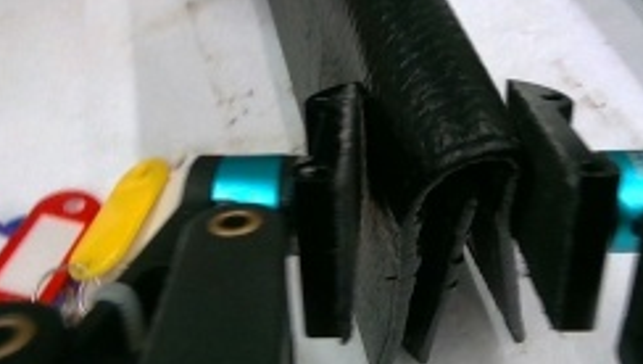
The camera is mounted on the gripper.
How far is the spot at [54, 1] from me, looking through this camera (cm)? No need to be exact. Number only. 27
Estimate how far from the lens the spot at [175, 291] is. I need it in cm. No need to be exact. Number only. 6
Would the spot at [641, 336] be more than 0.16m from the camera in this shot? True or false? false
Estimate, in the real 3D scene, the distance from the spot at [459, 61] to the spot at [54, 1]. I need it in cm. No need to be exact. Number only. 23
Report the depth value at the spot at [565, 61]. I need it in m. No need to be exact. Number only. 0.20
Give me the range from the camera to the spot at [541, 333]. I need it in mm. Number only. 151
